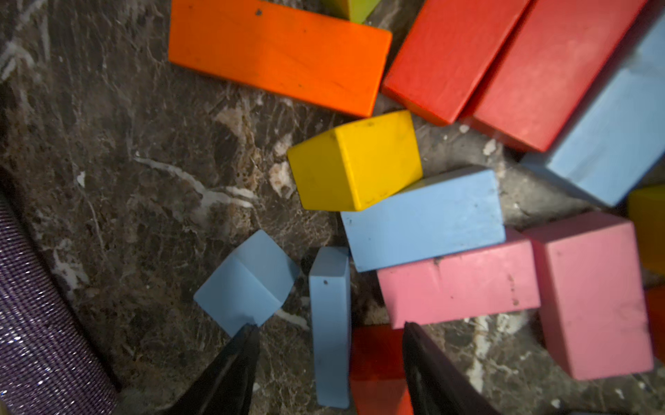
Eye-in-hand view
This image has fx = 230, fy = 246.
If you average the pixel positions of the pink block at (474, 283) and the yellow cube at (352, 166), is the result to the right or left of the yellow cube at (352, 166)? right
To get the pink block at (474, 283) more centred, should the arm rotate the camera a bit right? yes
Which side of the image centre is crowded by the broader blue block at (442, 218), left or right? right
